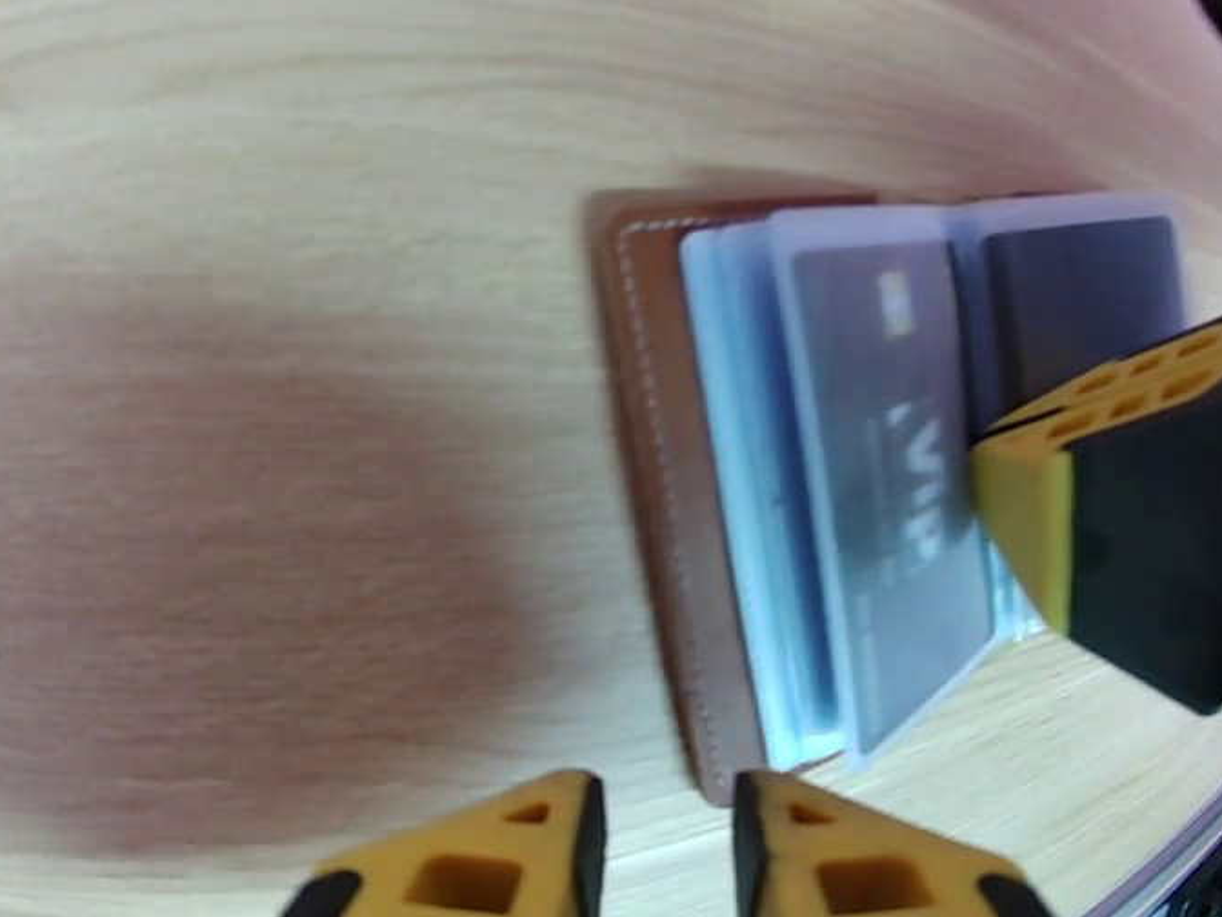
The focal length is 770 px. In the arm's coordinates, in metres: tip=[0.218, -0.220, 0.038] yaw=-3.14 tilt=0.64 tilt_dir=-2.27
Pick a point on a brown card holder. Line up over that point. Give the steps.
Brown card holder: pixel (637, 248)
Going straight down, the gripper lands at: (580, 715)
Error right in the picture ≈ 0.008 m
Error up in the picture ≈ 0.076 m
Picture right, in the arm's axes = (cos(yaw), sin(yaw)) = (cos(-3.14), sin(-3.14)) = (-1.000, -0.002)
Picture up, in the arm's axes = (-sin(yaw), cos(yaw)) = (0.002, -1.000)
Move = error right × picture right + error up × picture up = 0.008 × (-1.000, -0.002) + 0.076 × (0.002, -1.000) = (-0.008, -0.076) m
New position = tip + move = (0.218, -0.220) + (-0.008, -0.076) = (0.210, -0.296) m
Distance to move = √((-0.008)² + (-0.076)²) = 0.076 m
Lined up already (within 0.02 m)? 0.076 ≥ 0.02, so no
